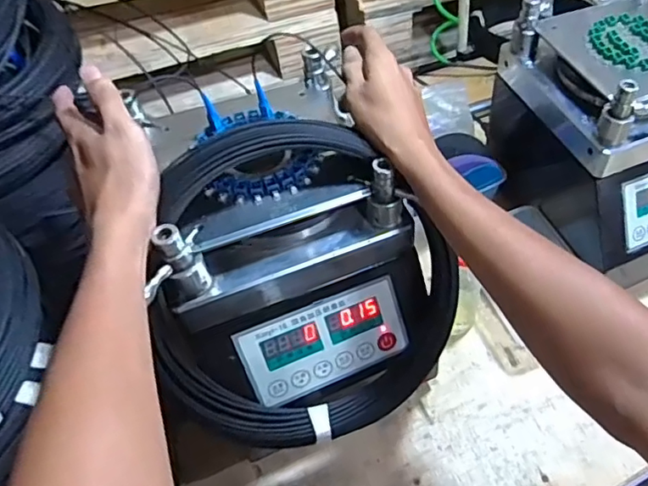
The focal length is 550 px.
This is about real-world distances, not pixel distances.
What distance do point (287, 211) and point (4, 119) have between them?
1.138ft

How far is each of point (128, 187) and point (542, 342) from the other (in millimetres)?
309

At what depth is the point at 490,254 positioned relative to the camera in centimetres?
38.3

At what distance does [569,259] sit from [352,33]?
31.4cm

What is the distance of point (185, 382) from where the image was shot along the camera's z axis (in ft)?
1.608

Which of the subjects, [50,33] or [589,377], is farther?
[50,33]

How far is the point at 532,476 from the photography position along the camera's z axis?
1.877 feet

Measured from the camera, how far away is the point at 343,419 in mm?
528

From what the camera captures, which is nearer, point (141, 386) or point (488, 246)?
point (141, 386)

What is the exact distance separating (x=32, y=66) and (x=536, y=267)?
1.923 feet

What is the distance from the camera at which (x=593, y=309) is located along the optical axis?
0.331m

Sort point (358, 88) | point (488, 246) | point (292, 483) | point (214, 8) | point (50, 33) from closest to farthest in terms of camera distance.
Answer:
point (488, 246) → point (358, 88) → point (292, 483) → point (50, 33) → point (214, 8)

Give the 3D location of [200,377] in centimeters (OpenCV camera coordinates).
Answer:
(-10.0, 11.5, 50.2)

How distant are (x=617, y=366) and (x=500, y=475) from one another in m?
0.320

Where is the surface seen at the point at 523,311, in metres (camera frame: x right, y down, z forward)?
(0.140, 0.048, 0.367)

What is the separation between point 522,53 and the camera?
643 mm

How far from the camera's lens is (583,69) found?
565 millimetres

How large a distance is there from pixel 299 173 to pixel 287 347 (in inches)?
6.33

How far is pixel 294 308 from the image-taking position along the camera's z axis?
526 millimetres

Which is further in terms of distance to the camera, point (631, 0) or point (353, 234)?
point (631, 0)

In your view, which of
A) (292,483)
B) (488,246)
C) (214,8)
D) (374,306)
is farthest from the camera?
(214,8)

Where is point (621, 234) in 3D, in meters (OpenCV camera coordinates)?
(0.352, -0.011, 0.600)

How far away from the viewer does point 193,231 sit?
18.69 inches
